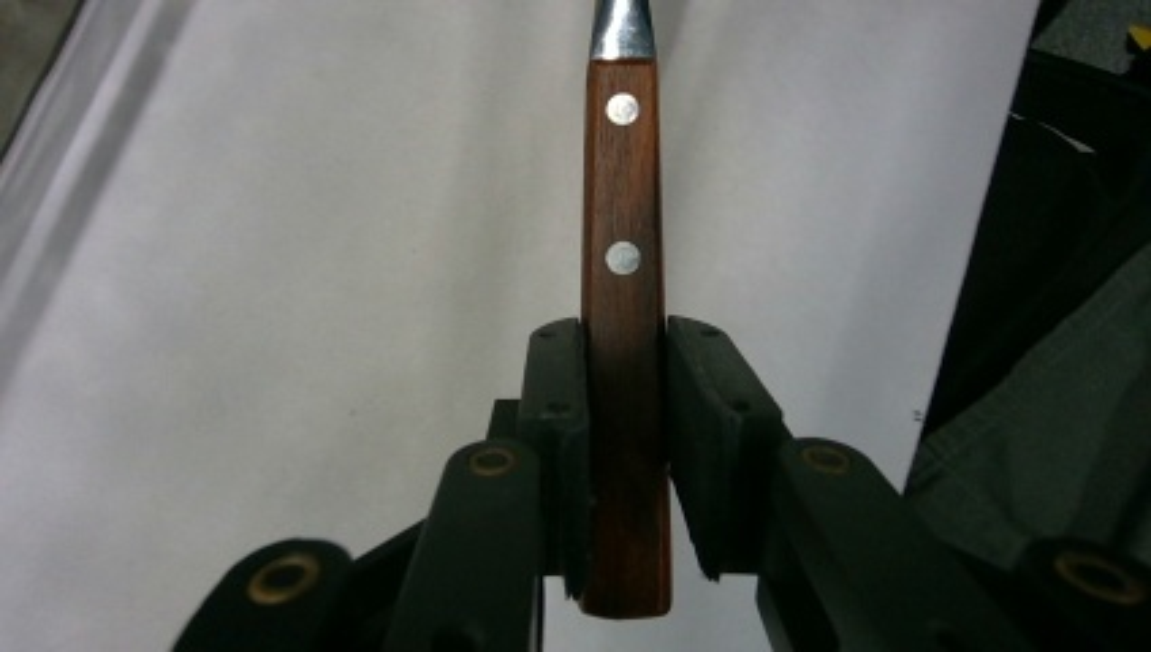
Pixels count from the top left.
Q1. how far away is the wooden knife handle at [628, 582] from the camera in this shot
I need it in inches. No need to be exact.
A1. ~3 inches

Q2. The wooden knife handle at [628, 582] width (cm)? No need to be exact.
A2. ~1 centimeter

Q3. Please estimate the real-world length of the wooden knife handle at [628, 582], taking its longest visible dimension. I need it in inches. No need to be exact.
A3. ~3 inches

